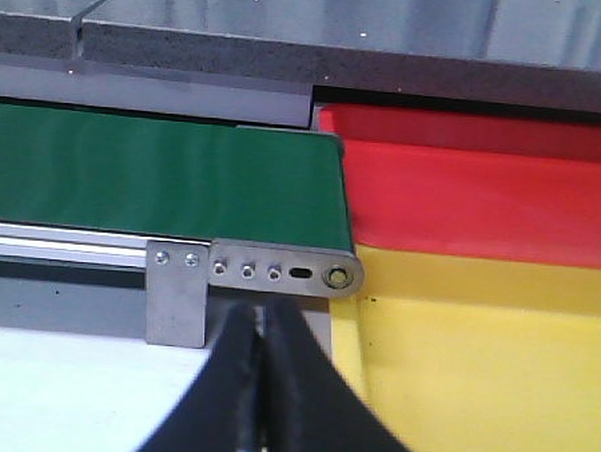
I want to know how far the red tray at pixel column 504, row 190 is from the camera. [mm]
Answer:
577 millimeters from the camera.
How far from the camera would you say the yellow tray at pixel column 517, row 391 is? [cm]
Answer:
It's about 37.0 centimeters away.
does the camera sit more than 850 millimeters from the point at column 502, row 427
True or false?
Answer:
False
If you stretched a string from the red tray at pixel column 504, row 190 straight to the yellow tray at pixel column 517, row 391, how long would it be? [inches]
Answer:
Approximately 9.7 inches.
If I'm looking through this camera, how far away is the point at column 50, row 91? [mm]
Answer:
Close to 623 millimeters.
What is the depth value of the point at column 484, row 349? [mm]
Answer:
Approximately 396 millimeters.
